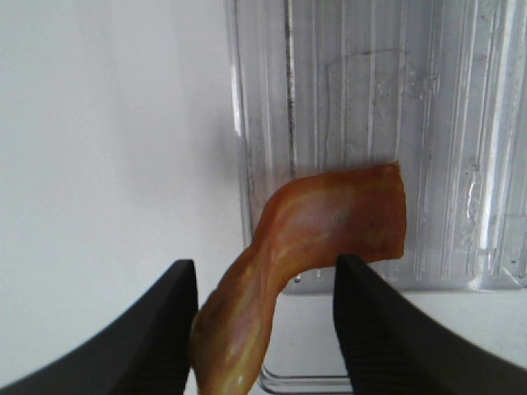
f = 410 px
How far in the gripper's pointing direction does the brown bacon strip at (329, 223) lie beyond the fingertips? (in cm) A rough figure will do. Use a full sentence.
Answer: Ignoring sideways offset, the brown bacon strip at (329, 223) is ahead of the fingertips along the gripper's axis by 5 cm.
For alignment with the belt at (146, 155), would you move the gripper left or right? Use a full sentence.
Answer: I don't see the belt anywhere in the frame.
